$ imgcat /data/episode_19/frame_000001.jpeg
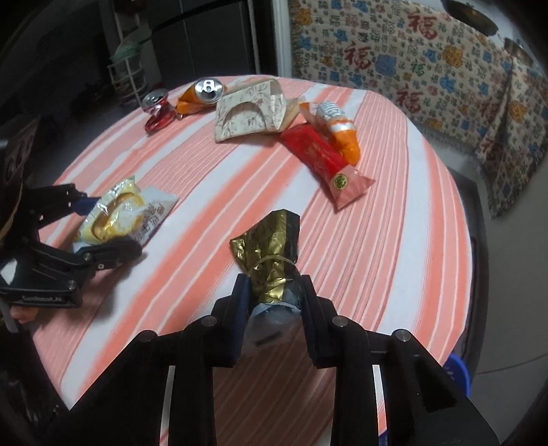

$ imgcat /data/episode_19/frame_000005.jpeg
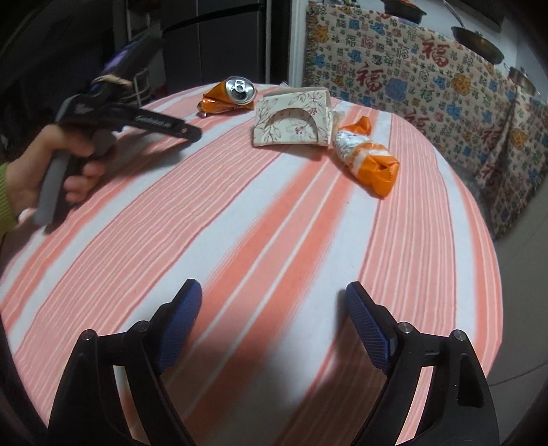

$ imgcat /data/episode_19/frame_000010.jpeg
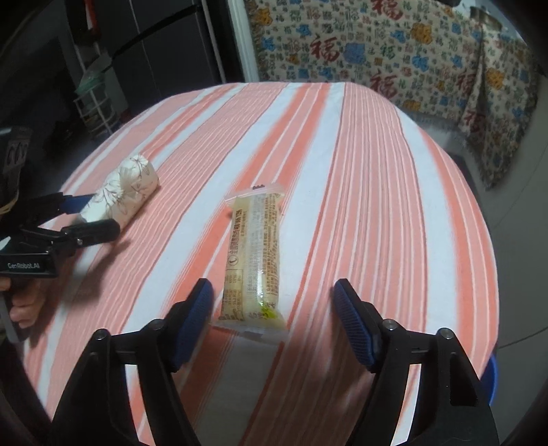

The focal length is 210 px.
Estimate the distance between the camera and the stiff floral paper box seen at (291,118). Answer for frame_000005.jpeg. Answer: Somewhere near 19.8 cm.
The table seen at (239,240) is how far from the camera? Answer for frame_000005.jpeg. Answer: The camera is 14.2 cm from the table seen at (239,240).
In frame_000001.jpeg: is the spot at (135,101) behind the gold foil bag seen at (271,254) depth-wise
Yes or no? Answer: yes
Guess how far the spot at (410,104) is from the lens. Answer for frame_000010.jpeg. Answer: I'd estimate 62.9 cm.
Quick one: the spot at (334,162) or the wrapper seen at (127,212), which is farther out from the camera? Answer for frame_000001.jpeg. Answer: Probably the spot at (334,162).
